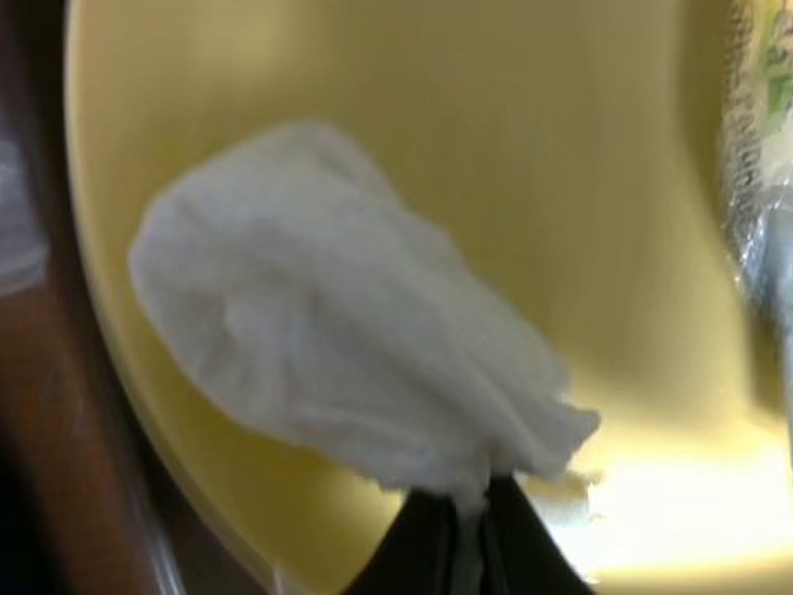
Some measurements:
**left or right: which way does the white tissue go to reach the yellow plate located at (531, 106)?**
Right.

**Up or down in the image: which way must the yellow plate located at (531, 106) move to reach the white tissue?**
Down.

